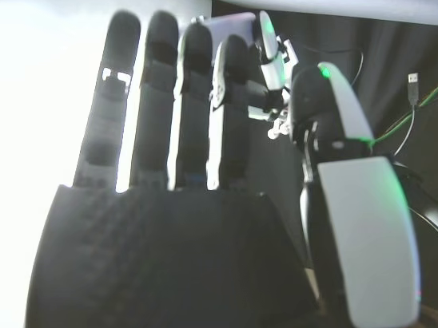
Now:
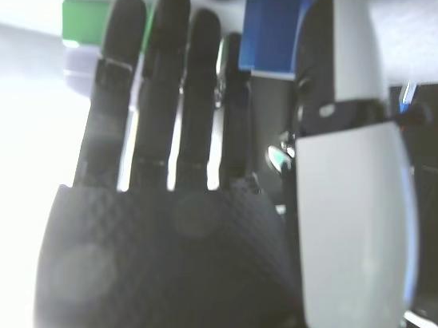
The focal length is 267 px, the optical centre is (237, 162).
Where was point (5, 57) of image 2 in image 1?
out of view
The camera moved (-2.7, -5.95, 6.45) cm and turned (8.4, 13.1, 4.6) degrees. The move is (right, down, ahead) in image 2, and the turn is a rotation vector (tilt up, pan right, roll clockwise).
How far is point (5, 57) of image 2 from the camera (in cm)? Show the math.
In image 1: out of view, so can't triangulate
Estimated depth ≈ 40.0 cm
